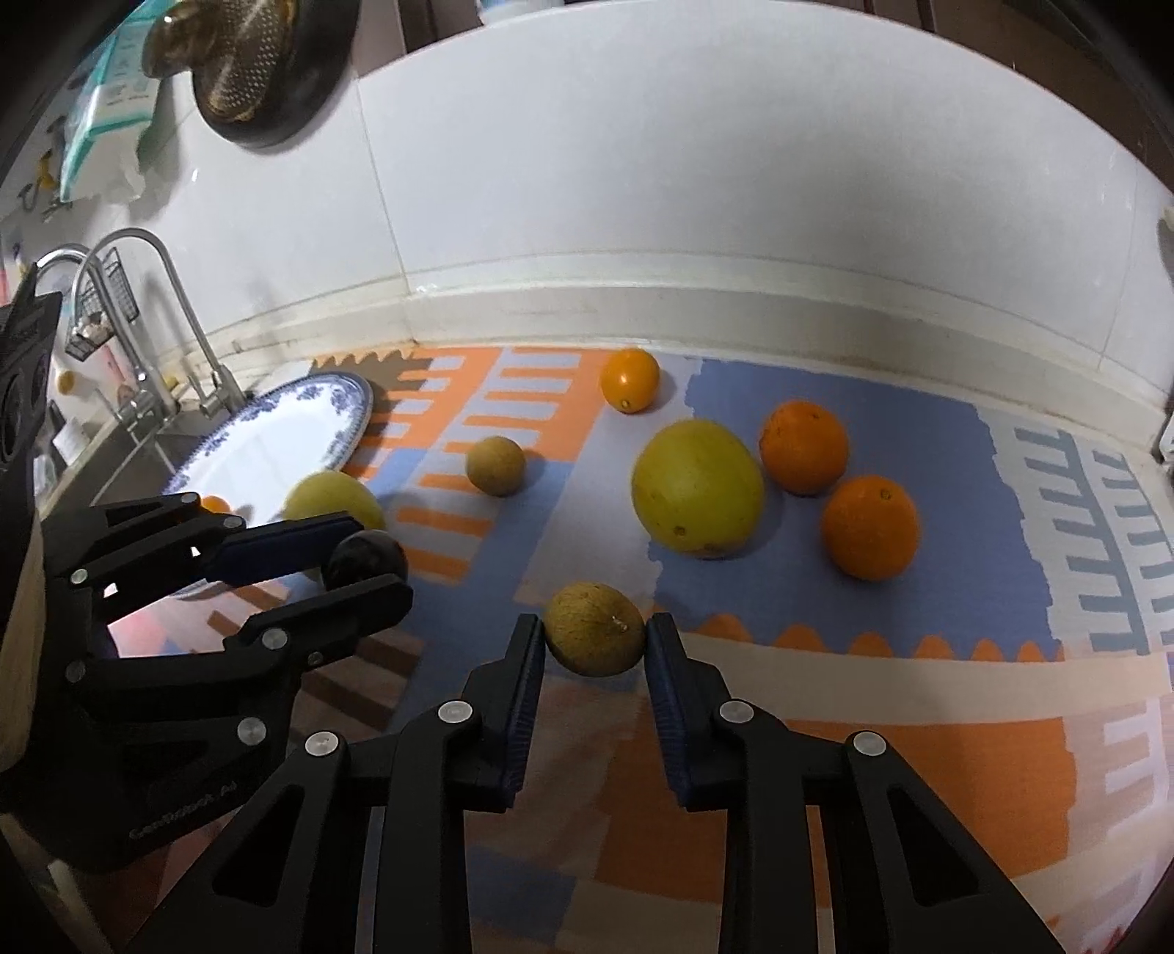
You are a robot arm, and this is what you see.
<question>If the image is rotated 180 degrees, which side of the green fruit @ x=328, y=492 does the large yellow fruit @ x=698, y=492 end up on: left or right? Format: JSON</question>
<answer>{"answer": "left"}</answer>
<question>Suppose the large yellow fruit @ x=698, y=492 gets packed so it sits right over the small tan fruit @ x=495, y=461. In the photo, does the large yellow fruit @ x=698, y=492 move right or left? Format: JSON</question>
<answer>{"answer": "left"}</answer>
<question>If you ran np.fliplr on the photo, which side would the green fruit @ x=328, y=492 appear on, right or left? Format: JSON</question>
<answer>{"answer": "right"}</answer>
